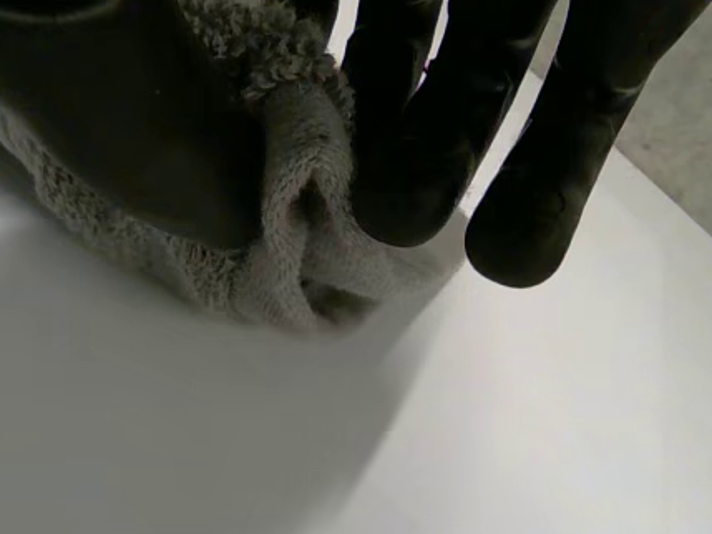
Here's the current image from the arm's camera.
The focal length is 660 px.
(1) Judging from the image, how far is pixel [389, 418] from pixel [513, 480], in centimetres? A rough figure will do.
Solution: 5 centimetres
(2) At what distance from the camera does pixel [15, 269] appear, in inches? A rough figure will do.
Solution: 5 inches
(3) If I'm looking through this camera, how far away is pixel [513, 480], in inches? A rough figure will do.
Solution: 7 inches
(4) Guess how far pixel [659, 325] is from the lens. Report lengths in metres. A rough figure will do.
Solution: 0.35 metres
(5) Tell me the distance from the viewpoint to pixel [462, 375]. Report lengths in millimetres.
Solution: 202 millimetres
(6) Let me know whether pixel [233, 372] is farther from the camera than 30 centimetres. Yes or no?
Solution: no
